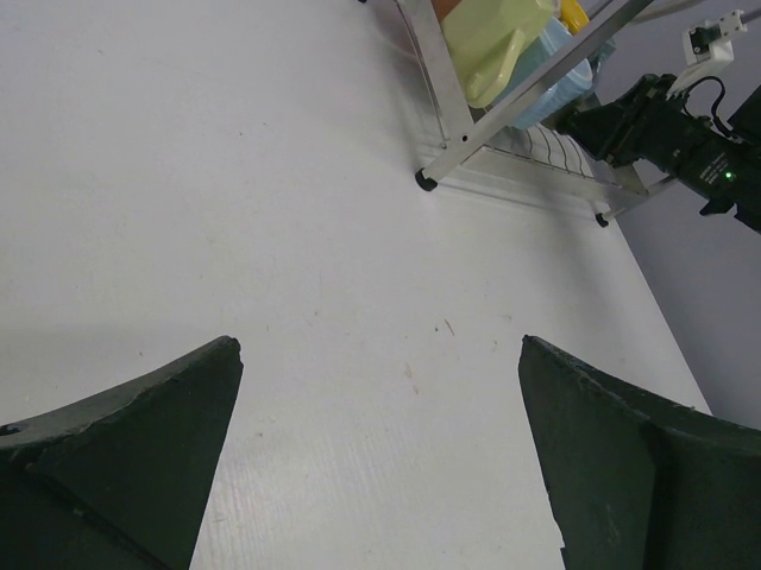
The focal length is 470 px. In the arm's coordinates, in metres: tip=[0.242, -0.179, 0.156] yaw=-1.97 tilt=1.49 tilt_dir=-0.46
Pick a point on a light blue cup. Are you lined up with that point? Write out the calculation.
Light blue cup: at (529, 56)
Spot straight below the gripper: (220, 441)
Error right in the image ≈ 0.193 m
Error up in the image ≈ 0.398 m
Image right, in the arm's axes = (cos(yaw), sin(yaw)) = (cos(-1.97), sin(-1.97)) = (-0.389, -0.921)
Image up, in the arm's axes = (-sin(yaw), cos(yaw)) = (0.921, -0.389)
Move = error right × image right + error up × image up = 0.193 × (-0.389, -0.921) + 0.398 × (0.921, -0.389) = (0.291, -0.333) m
Target = tip + move = (0.242, -0.179) + (0.291, -0.333) = (0.533, -0.512) m
Length of the move = √(0.291² + (-0.333)²) = 0.442 m
Lined up (within 0.02 m)? 0.442 ≥ 0.02, so no
